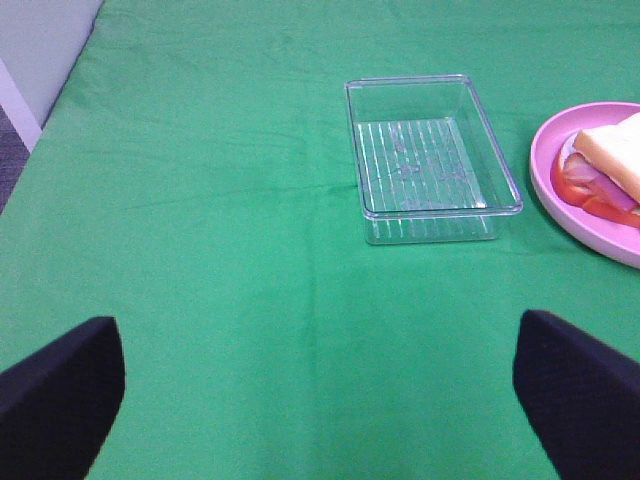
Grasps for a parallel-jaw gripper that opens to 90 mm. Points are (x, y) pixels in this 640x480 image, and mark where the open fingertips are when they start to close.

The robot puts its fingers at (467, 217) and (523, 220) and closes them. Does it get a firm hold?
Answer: No

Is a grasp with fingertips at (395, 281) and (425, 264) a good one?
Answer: No

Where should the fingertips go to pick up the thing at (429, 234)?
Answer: [[339, 165], [368, 163]]

